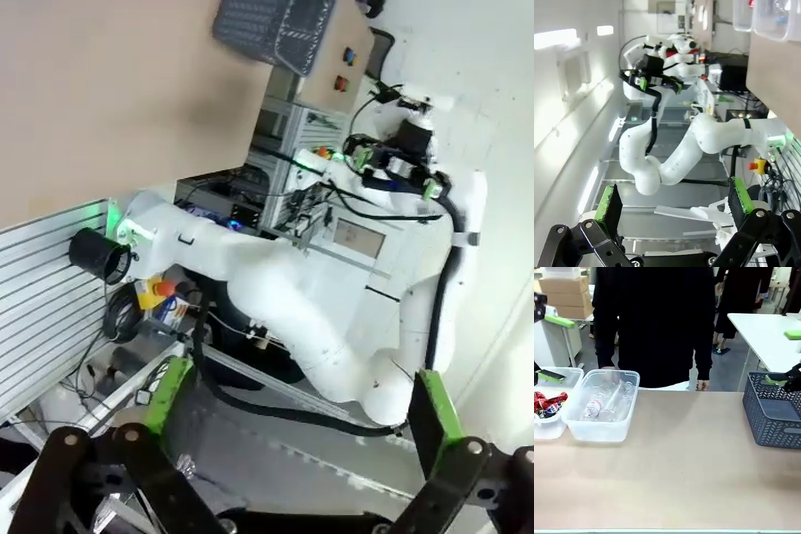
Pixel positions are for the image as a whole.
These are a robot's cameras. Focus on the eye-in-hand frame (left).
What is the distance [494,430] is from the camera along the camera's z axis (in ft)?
8.41

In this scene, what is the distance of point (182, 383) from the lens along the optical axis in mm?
135

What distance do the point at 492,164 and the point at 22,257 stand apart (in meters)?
3.17

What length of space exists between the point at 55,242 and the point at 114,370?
40.0cm

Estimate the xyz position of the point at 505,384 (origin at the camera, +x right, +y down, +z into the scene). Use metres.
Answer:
(1.882, 0.928, 2.710)

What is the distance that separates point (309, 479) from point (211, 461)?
74.3 centimetres

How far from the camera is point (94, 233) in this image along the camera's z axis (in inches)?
29.46

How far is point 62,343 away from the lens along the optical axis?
79.6cm

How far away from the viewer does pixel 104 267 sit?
72.5cm

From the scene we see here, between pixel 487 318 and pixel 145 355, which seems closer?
pixel 145 355

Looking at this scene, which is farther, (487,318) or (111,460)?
(487,318)

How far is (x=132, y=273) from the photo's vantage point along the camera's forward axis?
35.19 inches

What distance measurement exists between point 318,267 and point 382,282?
143.0 cm

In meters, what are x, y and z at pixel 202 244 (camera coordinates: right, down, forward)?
(-0.128, -0.046, 0.799)

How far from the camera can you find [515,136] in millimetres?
2618

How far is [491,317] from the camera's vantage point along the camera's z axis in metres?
3.11

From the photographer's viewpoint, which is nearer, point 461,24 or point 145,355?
point 145,355
